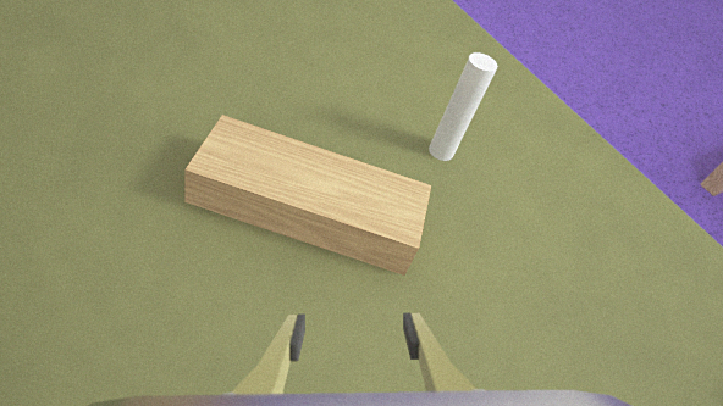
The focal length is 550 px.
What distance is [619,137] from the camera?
2.03m

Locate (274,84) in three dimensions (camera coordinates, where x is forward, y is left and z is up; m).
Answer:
(0.462, 0.073, 0.099)

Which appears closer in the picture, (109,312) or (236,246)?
(109,312)

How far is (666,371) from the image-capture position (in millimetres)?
363

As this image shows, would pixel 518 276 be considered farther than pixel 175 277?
Yes

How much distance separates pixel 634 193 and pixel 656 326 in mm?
138

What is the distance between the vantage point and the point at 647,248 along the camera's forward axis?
438mm

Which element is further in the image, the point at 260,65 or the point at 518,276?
the point at 260,65

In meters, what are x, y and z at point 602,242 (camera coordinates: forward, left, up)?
(0.430, -0.188, -0.031)

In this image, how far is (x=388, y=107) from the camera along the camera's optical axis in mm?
478

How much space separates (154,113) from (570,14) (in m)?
2.65

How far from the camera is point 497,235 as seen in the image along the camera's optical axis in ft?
1.34

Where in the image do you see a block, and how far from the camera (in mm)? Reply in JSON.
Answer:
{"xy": [308, 194], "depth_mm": 349}

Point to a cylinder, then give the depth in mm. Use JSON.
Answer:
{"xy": [462, 105], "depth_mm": 408}

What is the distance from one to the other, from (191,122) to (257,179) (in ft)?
0.32

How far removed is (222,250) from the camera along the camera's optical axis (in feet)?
1.13

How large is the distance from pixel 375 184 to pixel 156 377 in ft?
0.57

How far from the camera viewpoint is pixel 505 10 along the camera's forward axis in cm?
249.7

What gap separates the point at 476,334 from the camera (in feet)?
1.14
